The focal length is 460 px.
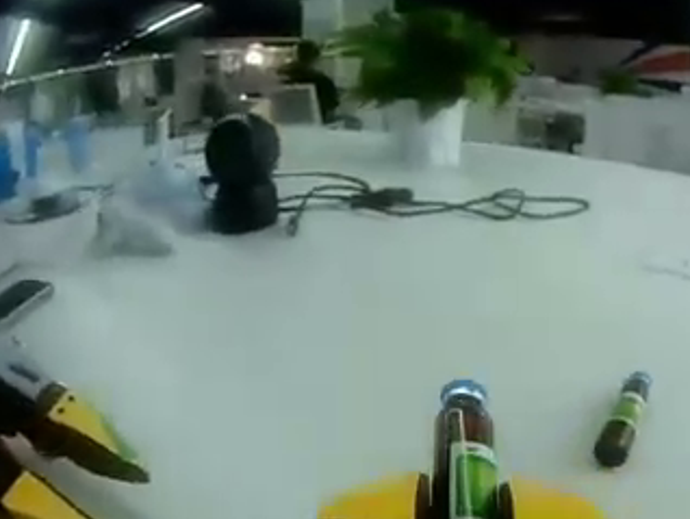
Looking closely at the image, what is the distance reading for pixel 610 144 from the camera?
126.4 centimetres

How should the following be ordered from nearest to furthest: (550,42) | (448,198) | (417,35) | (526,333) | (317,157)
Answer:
1. (526,333)
2. (448,198)
3. (417,35)
4. (317,157)
5. (550,42)

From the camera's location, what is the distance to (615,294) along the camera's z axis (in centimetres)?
33.9

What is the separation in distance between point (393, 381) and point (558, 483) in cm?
11.7

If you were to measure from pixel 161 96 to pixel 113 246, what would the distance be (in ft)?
19.072

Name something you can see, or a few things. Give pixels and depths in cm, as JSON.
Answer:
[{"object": "bottle", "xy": [463, 465], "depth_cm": 10.0}]

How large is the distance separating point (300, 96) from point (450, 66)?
2.627 m

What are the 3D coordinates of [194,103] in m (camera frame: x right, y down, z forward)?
(-2.057, -1.950, 5.506)

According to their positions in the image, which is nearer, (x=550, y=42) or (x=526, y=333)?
(x=526, y=333)

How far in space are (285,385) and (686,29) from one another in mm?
5318

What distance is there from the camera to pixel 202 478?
206 millimetres

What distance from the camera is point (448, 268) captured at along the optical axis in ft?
1.370

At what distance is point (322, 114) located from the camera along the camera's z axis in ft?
10.992

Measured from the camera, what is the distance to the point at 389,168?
85.0 centimetres

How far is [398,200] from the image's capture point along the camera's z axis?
2.003 feet

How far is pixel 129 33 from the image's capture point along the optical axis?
5.170m

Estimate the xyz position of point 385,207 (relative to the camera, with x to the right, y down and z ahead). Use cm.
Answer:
(5.2, -6.8, 60.1)

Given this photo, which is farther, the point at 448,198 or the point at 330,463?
the point at 448,198
